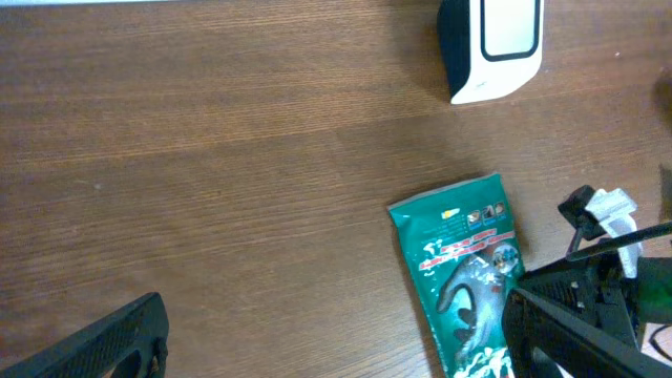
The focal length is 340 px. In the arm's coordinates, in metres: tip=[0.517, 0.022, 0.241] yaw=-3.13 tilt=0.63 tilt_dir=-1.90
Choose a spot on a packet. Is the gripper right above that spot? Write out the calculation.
Packet: pixel (454, 221)
Where the gripper would land: (275, 254)
Error right in the image ≈ 0.188 m
Error up in the image ≈ 0.037 m
Image right, in the arm's axes = (cos(yaw), sin(yaw)) = (cos(-3.13), sin(-3.13)) = (-1.000, -0.012)
Image up, in the arm's axes = (-sin(yaw), cos(yaw)) = (0.012, -1.000)
Move = error right * image right + error up * image up = 0.188 * (-1.000, -0.012) + 0.037 * (0.012, -1.000) = (-0.188, -0.039) m
Target = tip + move = (0.517, 0.022) + (-0.188, -0.039) = (0.329, -0.017) m
Distance to move = sqrt((-0.188)^2 + (-0.039)^2) = 0.192 m
Lined up (within 0.02 m)? 0.192 >= 0.02, so no
